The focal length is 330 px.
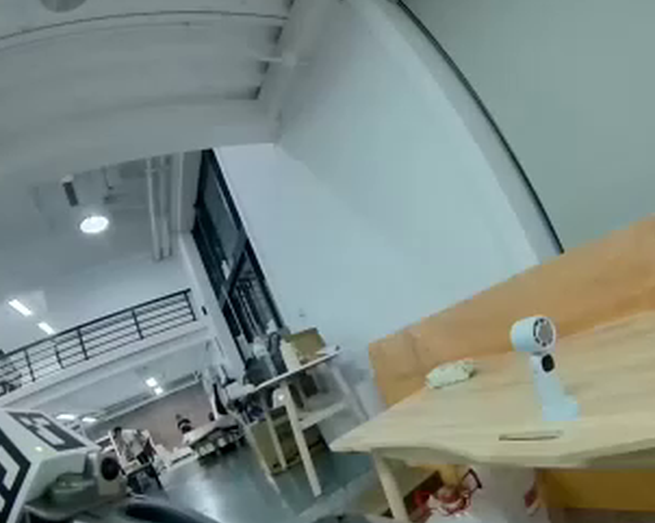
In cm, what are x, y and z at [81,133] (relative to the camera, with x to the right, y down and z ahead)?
(-147.5, -85.9, 180.2)

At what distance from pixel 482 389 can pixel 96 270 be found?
7.262m

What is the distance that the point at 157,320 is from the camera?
622.9 cm

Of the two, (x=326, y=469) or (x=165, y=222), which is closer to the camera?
(x=326, y=469)

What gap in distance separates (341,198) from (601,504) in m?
2.033

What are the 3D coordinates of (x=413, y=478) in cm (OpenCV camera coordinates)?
(45.1, 111.6, 141.7)

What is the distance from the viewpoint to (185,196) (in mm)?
5831

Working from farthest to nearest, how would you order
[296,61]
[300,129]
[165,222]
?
[165,222]
[300,129]
[296,61]

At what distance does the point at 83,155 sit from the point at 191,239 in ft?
16.651

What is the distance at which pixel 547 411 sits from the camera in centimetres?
44.9

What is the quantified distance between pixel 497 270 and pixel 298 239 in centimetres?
164.5

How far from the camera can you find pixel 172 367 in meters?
5.858

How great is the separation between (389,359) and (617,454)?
1.582m

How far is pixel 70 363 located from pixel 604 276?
735.0 centimetres

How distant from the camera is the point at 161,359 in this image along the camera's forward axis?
5.833 metres

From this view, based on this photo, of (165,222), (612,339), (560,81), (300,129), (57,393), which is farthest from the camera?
(165,222)

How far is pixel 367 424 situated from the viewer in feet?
3.306

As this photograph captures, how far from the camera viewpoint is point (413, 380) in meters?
1.663

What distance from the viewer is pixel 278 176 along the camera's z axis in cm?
264.5

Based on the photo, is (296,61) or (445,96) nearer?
(445,96)

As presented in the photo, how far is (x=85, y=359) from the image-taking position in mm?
5273

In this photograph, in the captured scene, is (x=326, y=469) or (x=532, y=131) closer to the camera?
(x=532, y=131)

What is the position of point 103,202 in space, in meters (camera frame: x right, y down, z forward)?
(-3.977, -1.231, 5.489)
